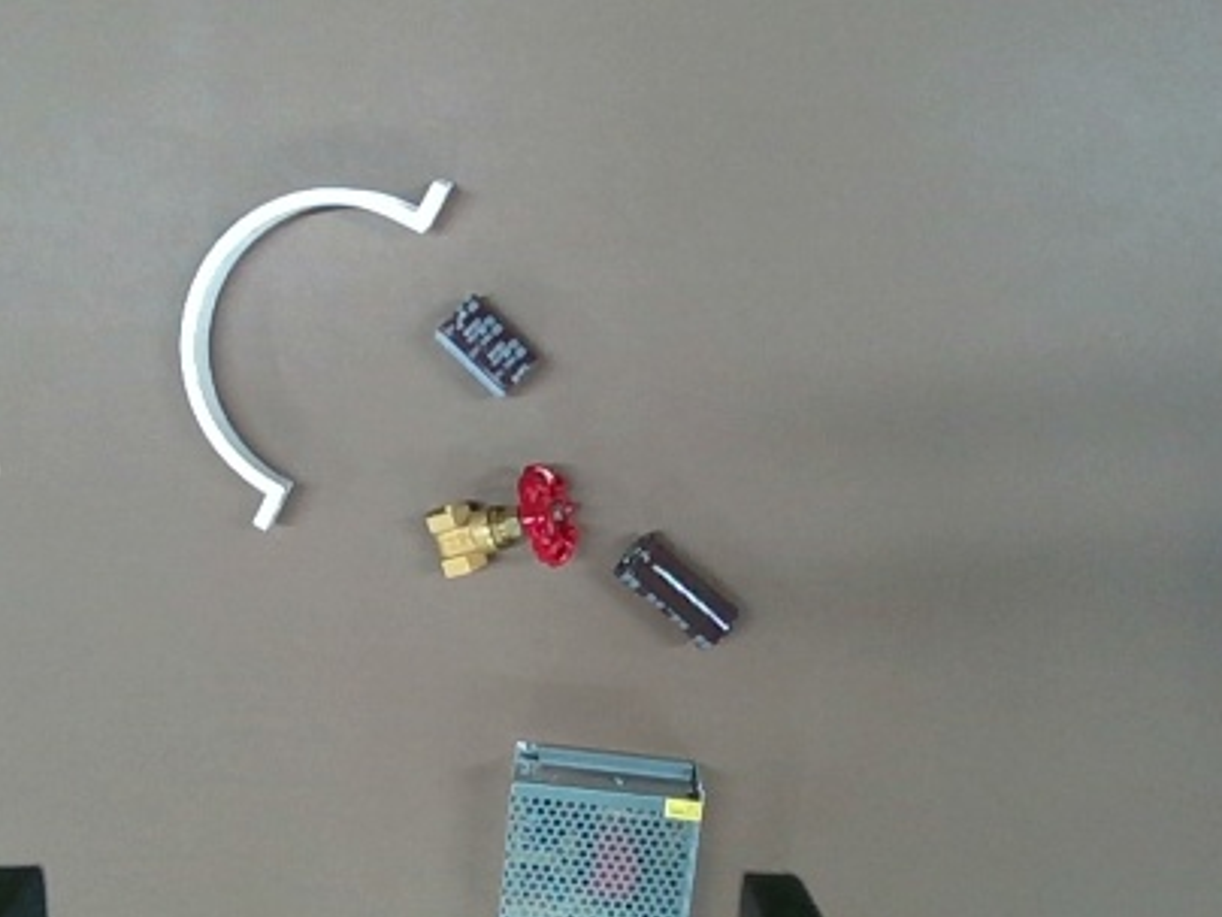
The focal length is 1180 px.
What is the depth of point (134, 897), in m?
0.679
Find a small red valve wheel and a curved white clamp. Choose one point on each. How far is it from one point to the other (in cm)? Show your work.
Small red valve wheel: pixel (548, 512), depth ≈ 57.5 cm
Curved white clamp: pixel (198, 316), depth ≈ 59.6 cm
Gap across the image ≈ 20.3 cm
Depth gap = 59.6 − 57.5 = 2.1 cm
Total distance = √(gap across the image² + depth gap²) = √(20.3² + 2.1²) = 20.4 cm
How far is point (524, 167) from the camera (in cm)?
58.9
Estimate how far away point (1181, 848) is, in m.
0.619
